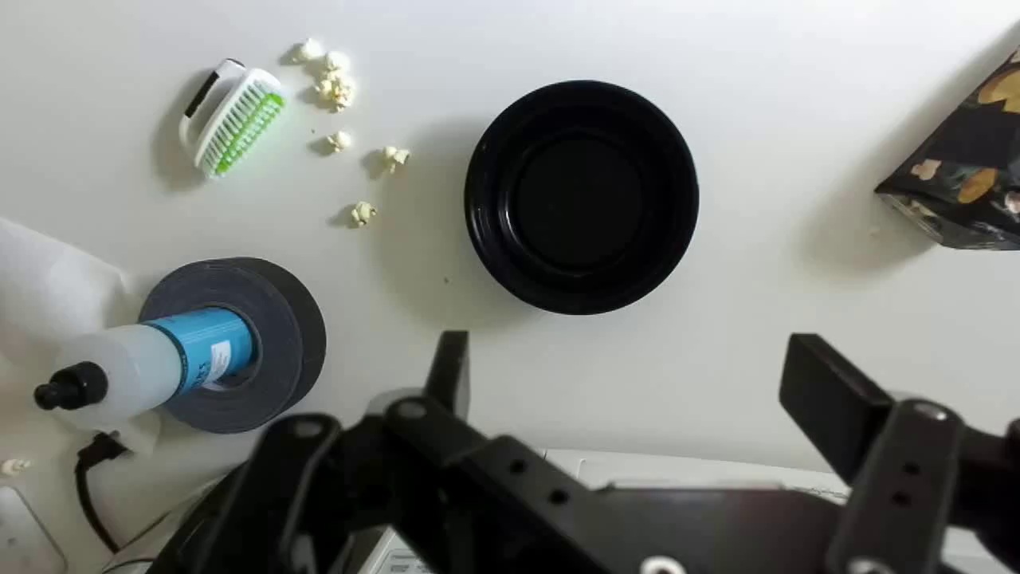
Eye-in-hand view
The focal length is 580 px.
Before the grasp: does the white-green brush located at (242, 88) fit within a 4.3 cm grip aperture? no
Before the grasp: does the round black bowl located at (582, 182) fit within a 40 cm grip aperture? yes
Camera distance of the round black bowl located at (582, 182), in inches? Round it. around 20 in
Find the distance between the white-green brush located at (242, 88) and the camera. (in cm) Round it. around 49 cm
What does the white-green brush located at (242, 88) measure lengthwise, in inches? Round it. around 4 in
